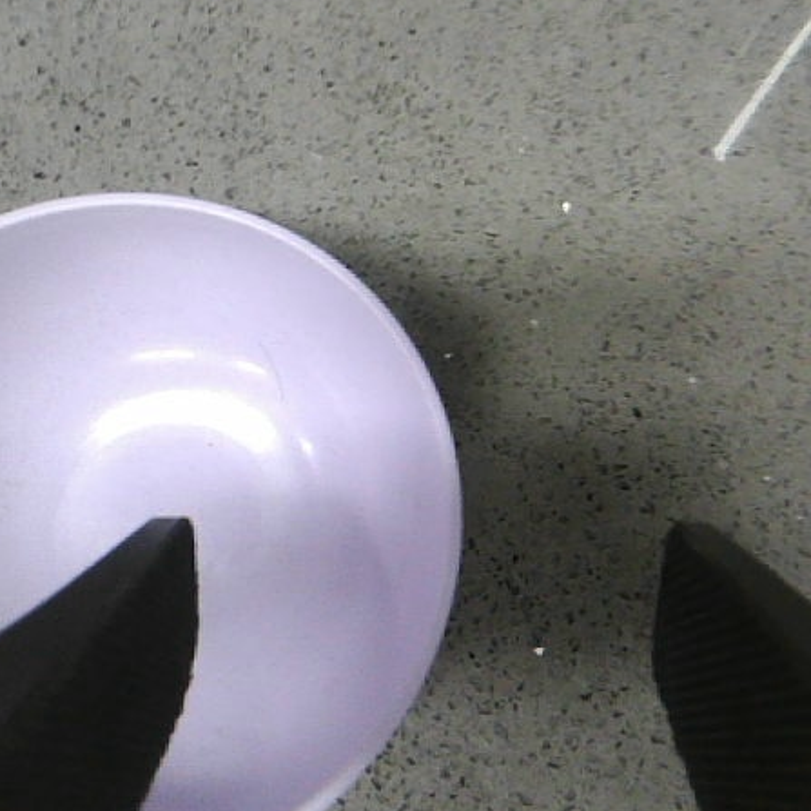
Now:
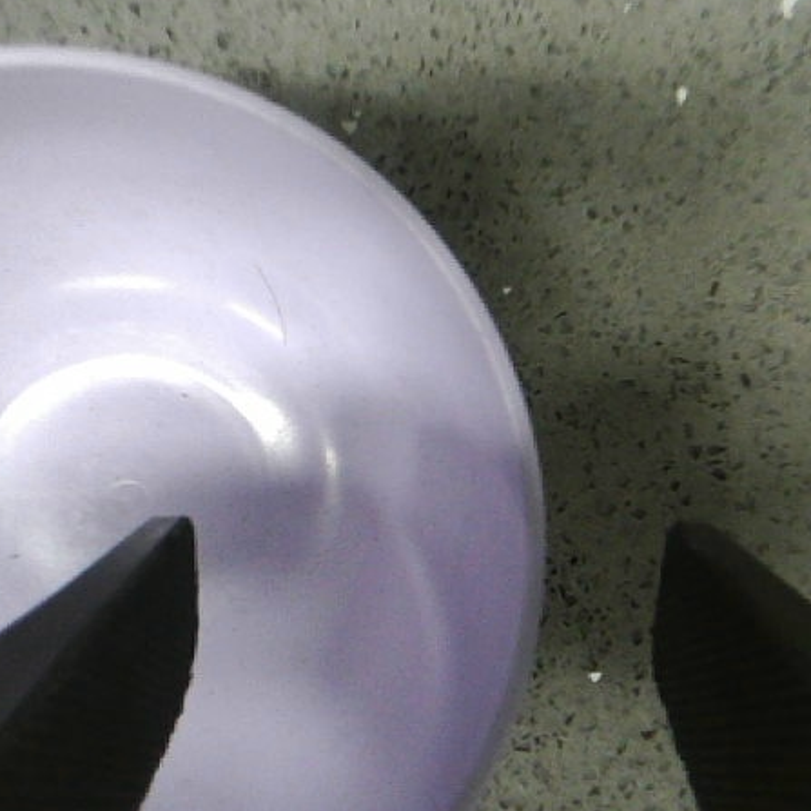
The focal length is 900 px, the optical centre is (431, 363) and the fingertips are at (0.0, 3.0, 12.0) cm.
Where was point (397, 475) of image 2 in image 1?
[364, 483]
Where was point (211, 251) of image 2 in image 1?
[226, 333]
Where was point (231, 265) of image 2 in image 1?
[241, 343]
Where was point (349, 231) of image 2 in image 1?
[321, 305]
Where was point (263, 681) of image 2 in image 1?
[269, 648]
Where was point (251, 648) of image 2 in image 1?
[258, 627]
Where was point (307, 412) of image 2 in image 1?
[299, 448]
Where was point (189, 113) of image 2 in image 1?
[207, 231]
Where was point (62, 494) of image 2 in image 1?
[119, 522]
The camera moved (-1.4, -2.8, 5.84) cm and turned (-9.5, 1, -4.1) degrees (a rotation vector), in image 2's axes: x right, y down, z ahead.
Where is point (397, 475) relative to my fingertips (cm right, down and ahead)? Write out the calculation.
In image 1: (364, 483)
Lens distortion: small
Without the rotation = (364, 483) rotated by (9.5, -1, 4.1) degrees = (346, 328)
Disparity in y = 328 - 475 = -147 px
Pixels from centre = 328 - 363 = -35 px
Depth = (focal length · move down - pixels from centre · move ahead) / disparity = (900 · (-2.8) - (-35) · 5.84) / (-147) = (-2520 - (-204.4)) / (-147) = -2315.6 / (-147) = 15.8 cm
Right of the camera = (x - centre x) · depth / focal length = (397 - 431) · 15.8 / 900 = -0.6 cm
Down from the camera = (y - centre y) · depth / focal length = (475 - 363) · 15.8 / 900 = 2.0 cm
From the fingertips = (right, down, depth) - fingertips = (-0.6, 2.0, 15.8) - (0.0, 3.0, 12.0) = (-0.6, -1.0, 3.8) cm
Would closing now pinch that exact spot? no
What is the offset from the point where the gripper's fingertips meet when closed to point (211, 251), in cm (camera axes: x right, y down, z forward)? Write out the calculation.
In image 1: (226, 333)
Lens distortion: small
Without the rotation = (226, 333) rotated by (9.5, -1, 4.1) degrees = (213, 165)
Disparity in y = 165 - 251 = -86 px
Pixels from centre = 165 - 363 = -198 px
Depth = (focal length · move down - pixels from centre · move ahead) / disparity = (900 · (-2.8) - (-198) · 5.84) / (-86) = (-2520 - (-1156.32)) / (-86) = -1363.68 / (-86) = 15.9 cm
Right of the camera = (x - centre x) · depth / focal length = (211 - 431) · 15.9 / 900 = -3.9 cm
Down from the camera = (y - centre y) · depth / focal length = (251 - 363) · 15.9 / 900 = -2.0 cm
From the fingertips = (right, down, depth) - fingertips = (-3.9, -2.0, 15.9) - (0.0, 3.0, 12.0) = (-3.9, -5.0, 3.9) cm
Would closing now pinch that exact spot? no
